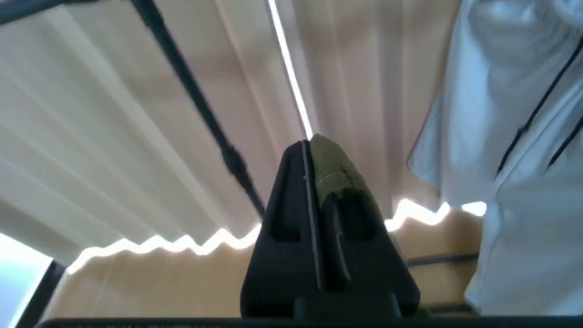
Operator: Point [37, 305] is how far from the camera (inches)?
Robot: It's 52.3 inches away.
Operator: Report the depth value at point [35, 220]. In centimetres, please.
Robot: Estimated at 116.7 centimetres.
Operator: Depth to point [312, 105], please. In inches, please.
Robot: Depth: 29.7 inches.
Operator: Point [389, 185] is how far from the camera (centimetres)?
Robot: Roughly 100.5 centimetres.
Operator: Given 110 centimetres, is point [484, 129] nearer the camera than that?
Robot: yep
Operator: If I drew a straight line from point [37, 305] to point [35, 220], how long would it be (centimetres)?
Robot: Around 46.6 centimetres.
